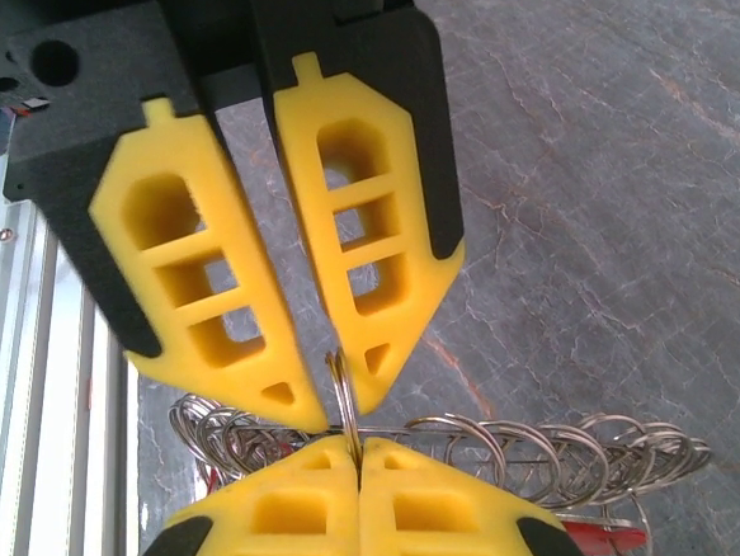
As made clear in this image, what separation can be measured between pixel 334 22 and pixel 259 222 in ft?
0.88

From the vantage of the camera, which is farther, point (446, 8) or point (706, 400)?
point (446, 8)

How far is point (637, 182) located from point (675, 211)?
2.9 cm

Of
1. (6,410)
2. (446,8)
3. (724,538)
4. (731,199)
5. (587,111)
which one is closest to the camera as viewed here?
(724,538)

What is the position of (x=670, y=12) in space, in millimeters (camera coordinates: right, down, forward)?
(238, -210, 391)

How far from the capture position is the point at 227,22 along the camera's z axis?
8.3cm

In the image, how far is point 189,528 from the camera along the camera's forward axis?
0.06m

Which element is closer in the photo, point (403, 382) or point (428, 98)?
point (428, 98)

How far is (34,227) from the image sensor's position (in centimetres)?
34.8

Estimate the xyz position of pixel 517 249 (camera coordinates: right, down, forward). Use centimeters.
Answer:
(9.1, -1.8, 30.6)

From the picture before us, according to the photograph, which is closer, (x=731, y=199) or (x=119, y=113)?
(x=119, y=113)

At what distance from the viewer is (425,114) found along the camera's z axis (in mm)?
81

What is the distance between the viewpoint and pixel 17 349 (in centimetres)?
30.6

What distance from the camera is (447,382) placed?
0.27m

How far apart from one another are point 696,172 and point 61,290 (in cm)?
42.3

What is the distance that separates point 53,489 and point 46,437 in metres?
0.03

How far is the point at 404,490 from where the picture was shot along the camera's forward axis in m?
0.07

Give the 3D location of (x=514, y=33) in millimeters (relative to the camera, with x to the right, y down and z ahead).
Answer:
(116, -196, 396)

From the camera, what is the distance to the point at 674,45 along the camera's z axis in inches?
14.73

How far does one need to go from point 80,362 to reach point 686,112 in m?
0.43

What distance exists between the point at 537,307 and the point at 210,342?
0.23m

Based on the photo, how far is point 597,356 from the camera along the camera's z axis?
0.891 ft

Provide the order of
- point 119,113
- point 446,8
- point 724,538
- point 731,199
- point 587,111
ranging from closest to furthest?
point 119,113 → point 724,538 → point 731,199 → point 587,111 → point 446,8
